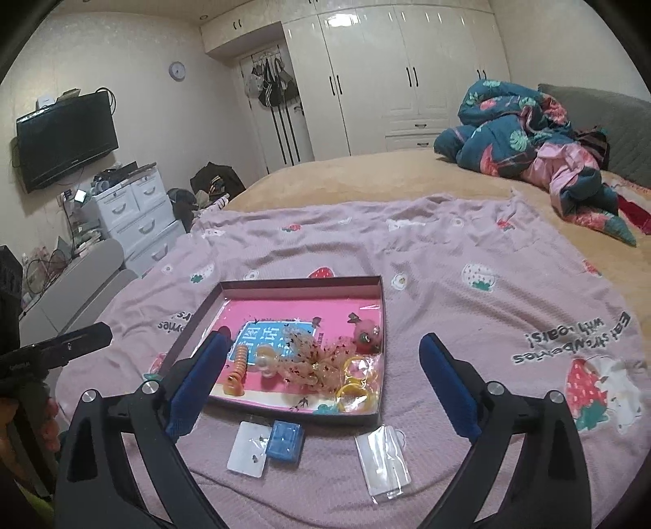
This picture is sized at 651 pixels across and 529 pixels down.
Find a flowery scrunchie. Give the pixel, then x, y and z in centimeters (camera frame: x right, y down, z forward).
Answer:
(303, 354), at (-2.3, 10.5, 29.1)

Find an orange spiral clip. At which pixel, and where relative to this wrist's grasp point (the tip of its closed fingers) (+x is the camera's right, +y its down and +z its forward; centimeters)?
(238, 372), offset (-11.2, 10.1, 16.5)

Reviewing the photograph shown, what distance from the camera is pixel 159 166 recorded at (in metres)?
1.683

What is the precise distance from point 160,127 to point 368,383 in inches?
96.49

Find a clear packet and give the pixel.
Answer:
(383, 460)

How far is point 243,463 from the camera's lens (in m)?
0.193

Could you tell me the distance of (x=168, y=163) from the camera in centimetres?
178.0

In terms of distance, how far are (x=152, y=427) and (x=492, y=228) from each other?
0.610 meters

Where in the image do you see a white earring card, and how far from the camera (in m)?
(249, 448), 0.209 m

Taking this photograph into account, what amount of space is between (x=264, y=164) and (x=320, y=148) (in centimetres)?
114.1

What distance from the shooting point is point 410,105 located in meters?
2.043

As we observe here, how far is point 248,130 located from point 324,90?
1366mm

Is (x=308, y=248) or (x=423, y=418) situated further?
(x=308, y=248)

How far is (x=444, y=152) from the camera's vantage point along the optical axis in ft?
3.806

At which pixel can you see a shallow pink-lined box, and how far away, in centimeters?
(299, 282), 42.2 centimeters

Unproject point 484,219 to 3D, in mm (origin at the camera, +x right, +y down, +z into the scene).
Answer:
(391, -116, 504)

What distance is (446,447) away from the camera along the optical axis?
0.175 meters

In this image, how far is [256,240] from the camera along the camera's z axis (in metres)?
0.649

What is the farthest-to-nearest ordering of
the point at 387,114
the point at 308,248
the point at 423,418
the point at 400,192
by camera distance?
the point at 387,114 → the point at 400,192 → the point at 308,248 → the point at 423,418

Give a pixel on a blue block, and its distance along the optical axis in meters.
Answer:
(286, 442), 0.202 meters

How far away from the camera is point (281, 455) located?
19.0cm

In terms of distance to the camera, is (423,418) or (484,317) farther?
(484,317)

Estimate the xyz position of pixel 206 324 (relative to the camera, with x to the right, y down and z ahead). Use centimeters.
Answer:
(-20.8, 10.1, 40.4)
